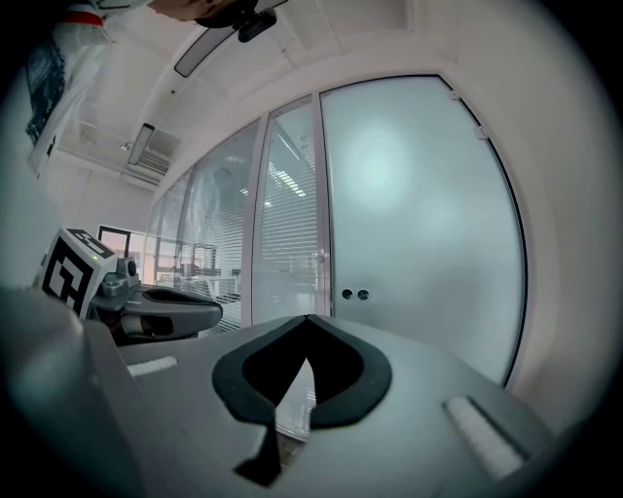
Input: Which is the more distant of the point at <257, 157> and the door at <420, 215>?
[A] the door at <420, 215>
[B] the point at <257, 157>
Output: [B]
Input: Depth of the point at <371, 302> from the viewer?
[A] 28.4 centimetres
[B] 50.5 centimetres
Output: [B]
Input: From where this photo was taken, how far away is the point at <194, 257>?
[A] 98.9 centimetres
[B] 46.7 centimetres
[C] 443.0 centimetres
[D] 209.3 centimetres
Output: [A]
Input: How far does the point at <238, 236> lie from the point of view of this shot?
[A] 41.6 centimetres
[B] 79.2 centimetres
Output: [B]
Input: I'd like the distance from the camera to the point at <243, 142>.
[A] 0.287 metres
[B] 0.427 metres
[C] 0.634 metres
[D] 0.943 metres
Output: [D]
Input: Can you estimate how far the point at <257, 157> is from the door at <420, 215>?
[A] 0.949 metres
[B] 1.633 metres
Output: [A]
